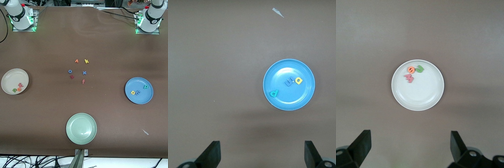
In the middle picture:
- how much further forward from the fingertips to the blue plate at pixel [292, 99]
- About 40 cm, forward only.
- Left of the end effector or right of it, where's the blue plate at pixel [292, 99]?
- Right, I think.
